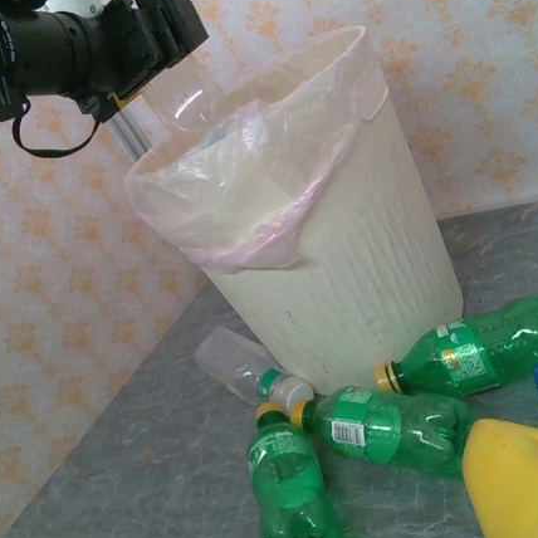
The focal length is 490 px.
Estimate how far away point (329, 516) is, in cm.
37.2
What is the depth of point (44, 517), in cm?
62.9
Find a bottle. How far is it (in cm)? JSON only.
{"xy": [301, 529], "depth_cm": 36.3}
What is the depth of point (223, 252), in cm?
42.8
